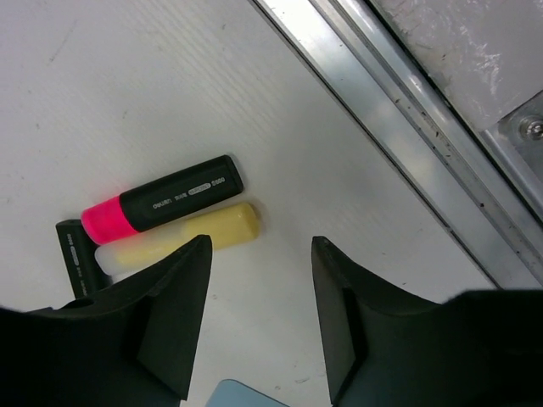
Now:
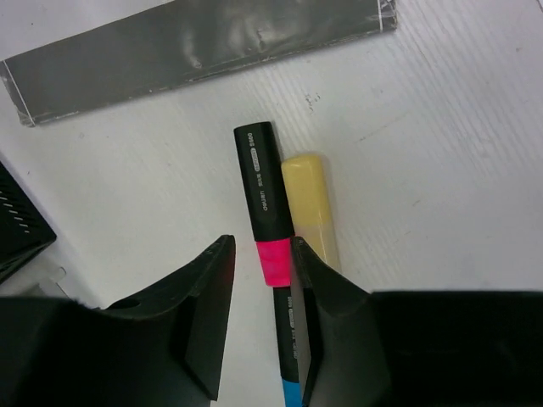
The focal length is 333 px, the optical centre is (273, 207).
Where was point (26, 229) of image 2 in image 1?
out of view
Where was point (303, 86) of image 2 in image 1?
out of view
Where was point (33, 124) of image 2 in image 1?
out of view
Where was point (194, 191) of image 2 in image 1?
out of view
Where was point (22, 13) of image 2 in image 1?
out of view
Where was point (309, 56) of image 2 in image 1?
out of view
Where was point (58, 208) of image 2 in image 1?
out of view
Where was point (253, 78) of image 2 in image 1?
out of view
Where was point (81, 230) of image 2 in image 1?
out of view
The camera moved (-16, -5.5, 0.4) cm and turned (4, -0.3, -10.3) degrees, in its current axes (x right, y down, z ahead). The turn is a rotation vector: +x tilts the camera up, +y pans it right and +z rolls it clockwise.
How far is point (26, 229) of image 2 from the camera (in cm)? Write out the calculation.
Match in image 1: out of view, so can't triangulate
Estimated depth ≈ 25.3 cm
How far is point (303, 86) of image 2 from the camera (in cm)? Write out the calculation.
Match in image 1: out of view, so can't triangulate
Estimated depth ≈ 19.4 cm
